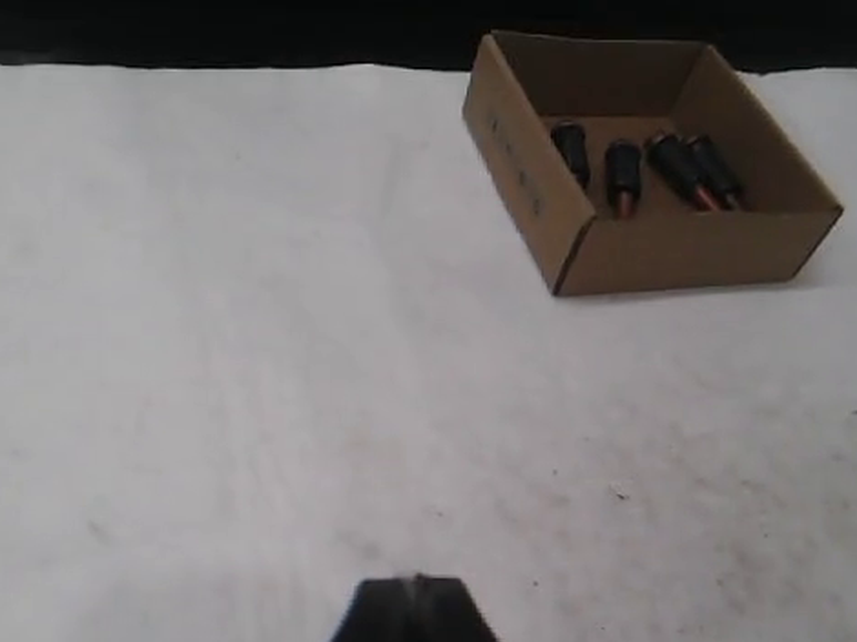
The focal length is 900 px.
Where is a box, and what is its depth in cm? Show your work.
Location: (675, 256)
Edge pixels: (485, 164), (808, 164)
Apparent size = 808 - 485 = 323 px
True size ~ 16.9 cm
Distance = focal length * true size / apparent size = 900 * 16.9 / 323 = 47.1 cm
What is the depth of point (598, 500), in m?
0.378
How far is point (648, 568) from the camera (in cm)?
36.2
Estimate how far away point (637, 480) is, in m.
0.389
